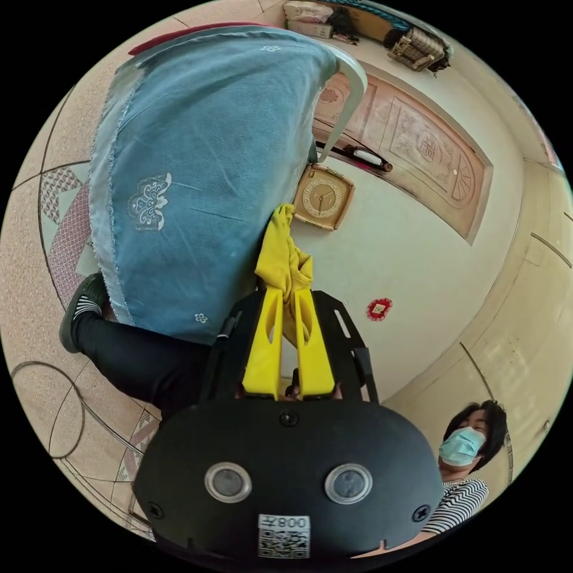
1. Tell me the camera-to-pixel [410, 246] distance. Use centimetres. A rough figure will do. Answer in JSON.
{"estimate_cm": 135}
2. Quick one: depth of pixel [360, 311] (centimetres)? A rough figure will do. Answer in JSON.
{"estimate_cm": 178}
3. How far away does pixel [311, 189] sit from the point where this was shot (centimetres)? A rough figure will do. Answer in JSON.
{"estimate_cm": 112}
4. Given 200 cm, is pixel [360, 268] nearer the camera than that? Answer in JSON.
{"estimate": true}
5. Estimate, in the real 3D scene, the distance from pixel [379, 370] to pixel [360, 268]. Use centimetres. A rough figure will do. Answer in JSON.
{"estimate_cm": 190}
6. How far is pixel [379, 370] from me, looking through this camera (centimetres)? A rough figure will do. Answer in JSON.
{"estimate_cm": 234}
